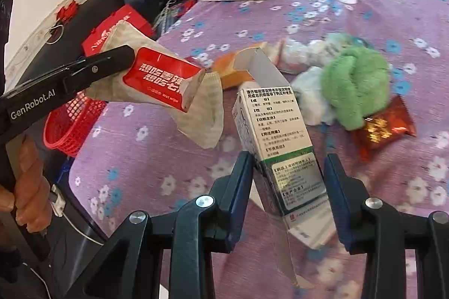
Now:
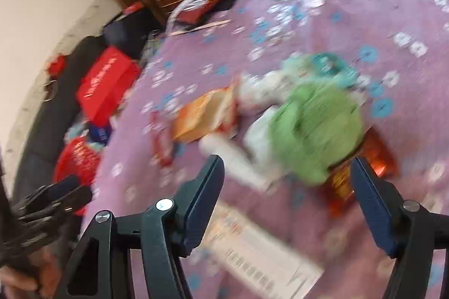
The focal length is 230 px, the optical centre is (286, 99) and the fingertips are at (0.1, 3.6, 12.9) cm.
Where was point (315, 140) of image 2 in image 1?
[365, 86]
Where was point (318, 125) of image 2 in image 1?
[369, 74]
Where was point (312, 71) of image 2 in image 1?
[352, 46]
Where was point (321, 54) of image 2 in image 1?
[357, 37]
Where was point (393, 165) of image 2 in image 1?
[410, 127]
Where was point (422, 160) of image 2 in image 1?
[433, 130]
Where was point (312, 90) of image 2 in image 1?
[363, 50]
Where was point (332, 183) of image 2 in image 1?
[366, 130]
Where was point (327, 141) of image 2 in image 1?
[372, 91]
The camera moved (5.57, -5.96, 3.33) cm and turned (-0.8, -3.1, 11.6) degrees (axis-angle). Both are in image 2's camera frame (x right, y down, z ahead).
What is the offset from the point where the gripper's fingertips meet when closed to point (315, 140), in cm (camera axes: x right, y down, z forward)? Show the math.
Match in image 1: (365, 86)
Lens distortion: small
Corrected for the turn = (365, 86) rotated by (0.8, 3.1, -11.6) degrees = (375, 65)
Disparity in y = 65 - 140 = -75 px
Pixels from centre = 65 - 99 = -34 px
Depth = (focal length * move down - pixels from centre * move ahead) / disparity = (230 * (-5.96) - (-34) * 3.33) / (-75) = (-1370.8 - (-113.22)) / (-75) = -1257.58 / (-75) = 16.8 cm
Right of the camera = (x - centre x) * depth / focal length = (315 - 286) * 16.8 / 230 = 2.1 cm
Down from the camera = (y - centre y) * depth / focal length = (140 - 99) * 16.8 / 230 = 3.0 cm
Offset = (right, down, depth) - fingertips = (2.1, 3.0, 16.8) - (0.1, 3.6, 12.9) = (2.0, -0.6, 3.9) cm
Is that point where the fingertips would close? no
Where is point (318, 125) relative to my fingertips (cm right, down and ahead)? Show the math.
Match in image 1: (369, 74)
Lens distortion: small
Corrected for the turn = (369, 74) rotated by (0.8, 3.1, -11.6) degrees = (376, 52)
Disparity in y = 52 - 125 = -73 px
Pixels from centre = 52 - 99 = -47 px
Depth = (focal length * move down - pixels from centre * move ahead) / disparity = (230 * (-5.96) - (-47) * 3.33) / (-73) = (-1370.8 - (-156.51)) / (-73) = -1214.29 / (-73) = 16.6 cm
Right of the camera = (x - centre x) * depth / focal length = (318 - 286) * 16.6 / 230 = 2.3 cm
Down from the camera = (y - centre y) * depth / focal length = (125 - 99) * 16.6 / 230 = 1.9 cm
Offset = (right, down, depth) - fingertips = (2.3, 1.9, 16.6) - (0.1, 3.6, 12.9) = (2.2, -1.7, 3.7) cm
Is that point where the fingertips would close? no
